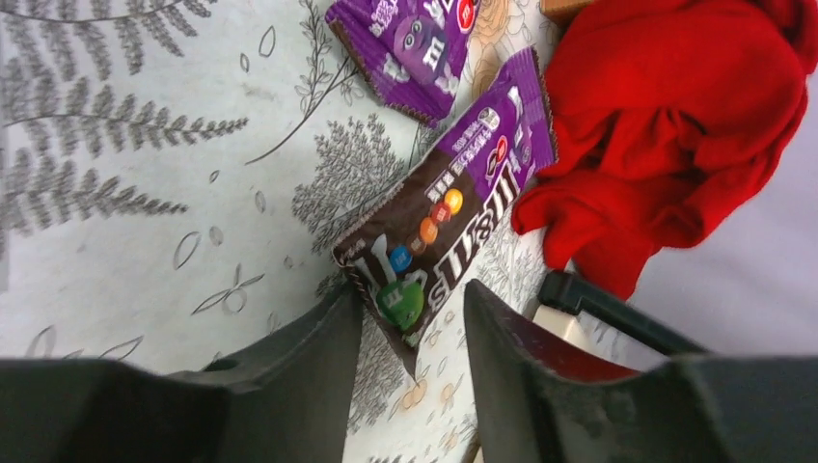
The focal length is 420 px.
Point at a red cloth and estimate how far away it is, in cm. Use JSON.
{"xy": [677, 74], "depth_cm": 17.4}
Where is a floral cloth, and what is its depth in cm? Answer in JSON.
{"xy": [205, 149], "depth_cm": 10.6}
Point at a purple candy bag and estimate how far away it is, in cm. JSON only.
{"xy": [407, 250], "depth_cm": 14.0}
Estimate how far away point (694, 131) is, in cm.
19.7
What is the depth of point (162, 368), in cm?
10.7
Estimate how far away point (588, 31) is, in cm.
19.0
